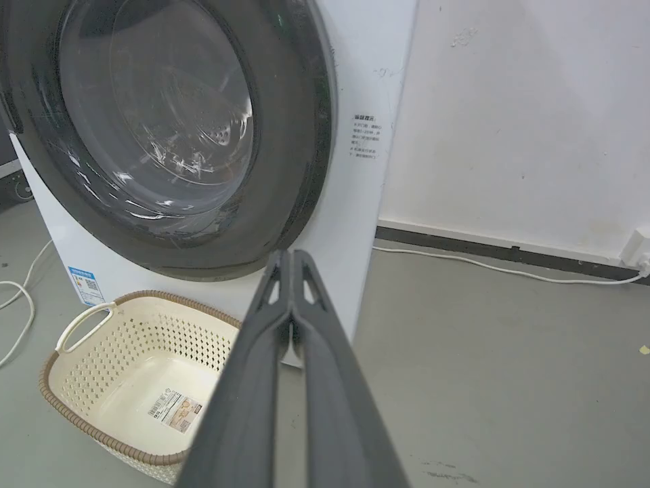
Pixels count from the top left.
[request] I'm trying to figure out if the surface at (328, 68) or the surface at (425, 352) is closer to the camera. Which? Use a full sentence.
[reply] Of the surface at (328, 68) and the surface at (425, 352), nearest the camera position is the surface at (328, 68).
[request] distance the surface at (96, 361) and the surface at (142, 441)
Use a full sentence.
[reply] From the surface at (96, 361) to the surface at (142, 441) it is 15.8 cm.
[request] Which is further off, the surface at (142, 441) or the surface at (617, 255)? Use a full sentence.
[reply] Between the surface at (142, 441) and the surface at (617, 255), the one lying at greater depth is the surface at (617, 255).
[request] In this picture, how far from the camera is the surface at (446, 393)? Use a full sentence.
[reply] In camera coordinates, the surface at (446, 393) has a depth of 65.9 cm.
[request] Can you tell how far the surface at (69, 201) is from the camera? Use a full sentence.
[reply] Relative to the camera, the surface at (69, 201) sits at a depth of 48.6 cm.
[request] Measure the straight-line distance from the surface at (617, 255) to the surface at (328, 68). Use a full sentence.
[reply] The distance from the surface at (617, 255) to the surface at (328, 68) is 103.0 cm.
